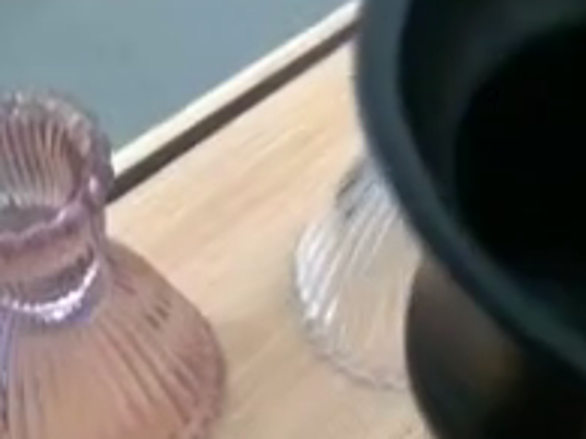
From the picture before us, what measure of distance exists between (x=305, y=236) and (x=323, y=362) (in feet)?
0.150

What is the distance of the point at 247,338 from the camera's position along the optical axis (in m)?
0.290

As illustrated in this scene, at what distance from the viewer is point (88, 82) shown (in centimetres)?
163.6

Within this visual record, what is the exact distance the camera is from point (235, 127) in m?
0.337

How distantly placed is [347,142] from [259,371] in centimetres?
9.0

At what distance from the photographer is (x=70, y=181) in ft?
0.681

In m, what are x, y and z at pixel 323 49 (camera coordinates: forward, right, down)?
(0.359, 0.012, -0.060)

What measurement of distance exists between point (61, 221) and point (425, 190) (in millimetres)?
150

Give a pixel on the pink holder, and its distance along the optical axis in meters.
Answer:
(43,299), 0.214 meters

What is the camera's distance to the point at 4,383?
0.234 meters

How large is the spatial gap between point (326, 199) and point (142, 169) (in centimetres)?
6.3

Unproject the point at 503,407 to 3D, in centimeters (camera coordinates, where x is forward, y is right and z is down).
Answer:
(6.3, 1.4, 1.3)

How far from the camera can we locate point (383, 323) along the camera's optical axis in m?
0.293

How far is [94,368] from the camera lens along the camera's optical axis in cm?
23.4

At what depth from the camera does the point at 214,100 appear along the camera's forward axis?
1.152 feet
